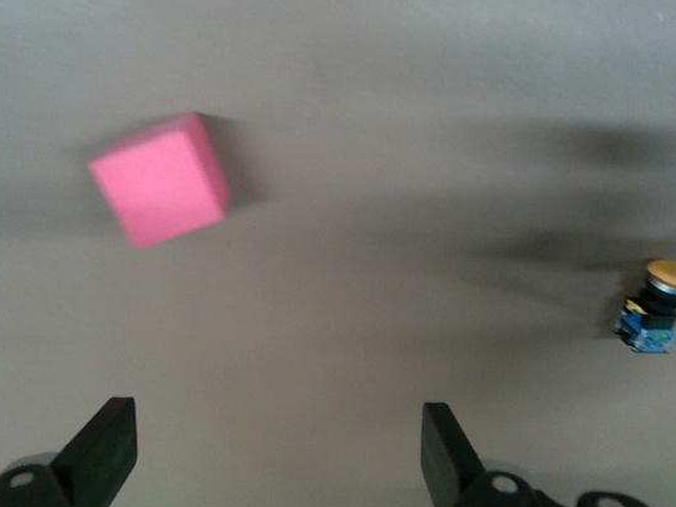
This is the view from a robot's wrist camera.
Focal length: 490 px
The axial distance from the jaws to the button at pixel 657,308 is 23.6 centimetres.
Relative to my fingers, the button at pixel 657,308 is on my right.
